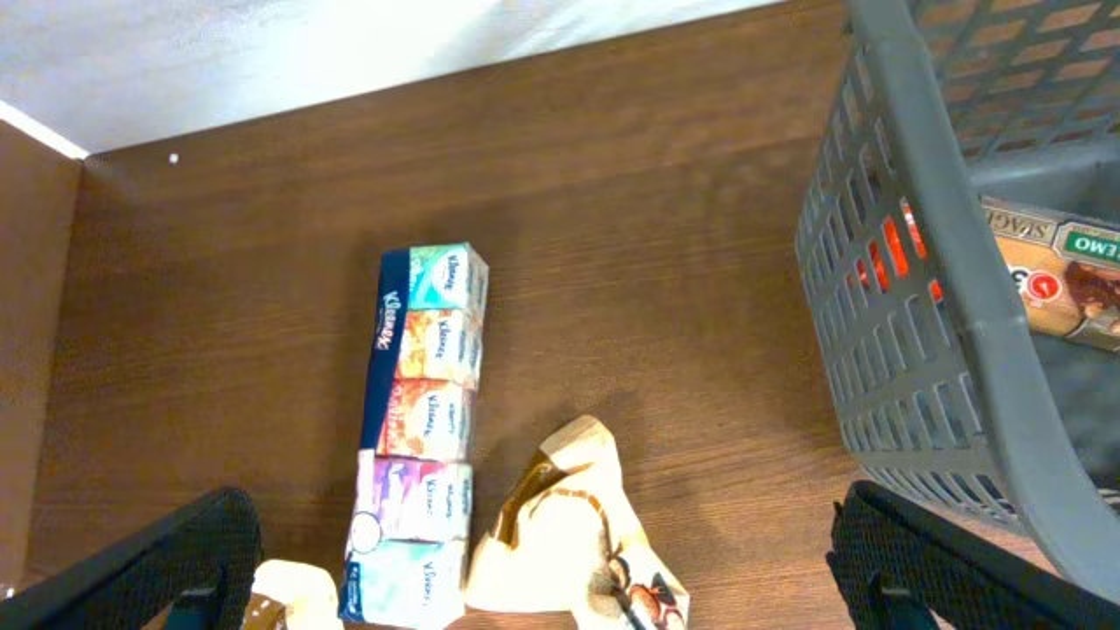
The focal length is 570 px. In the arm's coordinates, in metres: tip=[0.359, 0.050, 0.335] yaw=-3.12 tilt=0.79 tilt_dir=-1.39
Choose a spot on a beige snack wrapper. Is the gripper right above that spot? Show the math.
Beige snack wrapper: pixel (566, 559)
Spot straight below the gripper: (630, 506)
Gap right in the image ≈ -0.043 m
Gap up in the image ≈ -0.034 m
Image right, in the arm's axes = (cos(yaw), sin(yaw)) = (cos(-3.12), sin(-3.12)) = (-1.000, -0.022)
Image up, in the arm's axes = (-sin(yaw), cos(yaw)) = (0.022, -1.000)
Move = gap right × image right + gap up × image up = -0.043 × (-1.000, -0.022) + (-0.034) × (0.022, -1.000) = (0.042, 0.035) m
Target = tip + move = (0.359, 0.050) + (0.042, 0.035) = (0.401, 0.085) m
Length of the move = √(0.042² + 0.035²) = 0.055 m
Lined up (within 0.02 m)? 0.055 ≥ 0.02, so no
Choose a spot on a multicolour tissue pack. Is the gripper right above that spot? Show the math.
Multicolour tissue pack: pixel (410, 524)
Spot straight below the gripper: (630, 506)
Gap right in the image ≈ -0.144 m
Gap up in the image ≈ -0.013 m
Image right, in the arm's axes = (cos(yaw), sin(yaw)) = (cos(-3.12), sin(-3.12)) = (-1.000, -0.022)
Image up, in the arm's axes = (-sin(yaw), cos(yaw)) = (0.022, -1.000)
Move = gap right × image right + gap up × image up = -0.144 × (-1.000, -0.022) + (-0.013) × (0.022, -1.000) = (0.144, 0.016) m
Target = tip + move = (0.359, 0.050) + (0.144, 0.016) = (0.503, 0.066) m
Length of the move = √(0.144² + 0.016²) = 0.145 m
Lined up (within 0.02 m)? 0.145 ≥ 0.02, so no
